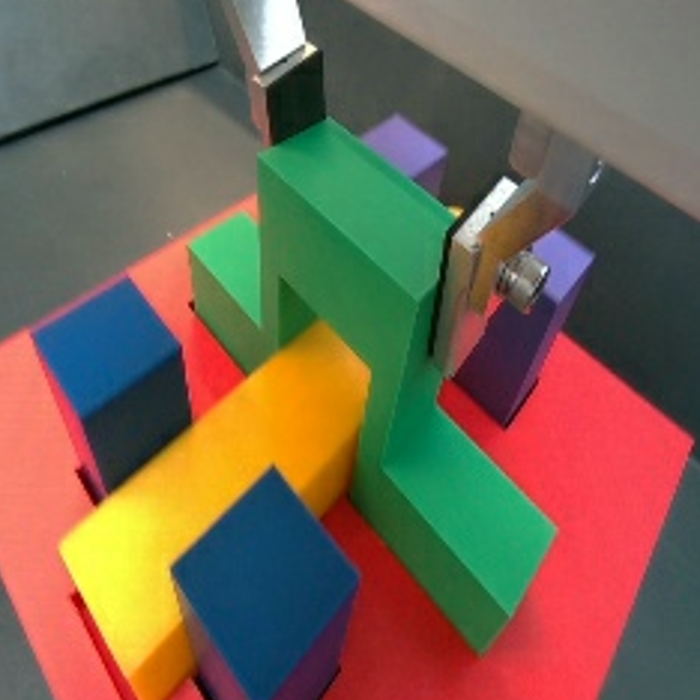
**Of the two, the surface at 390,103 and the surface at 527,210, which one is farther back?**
the surface at 390,103

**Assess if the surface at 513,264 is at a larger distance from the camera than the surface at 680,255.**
no

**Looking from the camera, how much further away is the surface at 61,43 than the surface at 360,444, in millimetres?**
about 228 millimetres

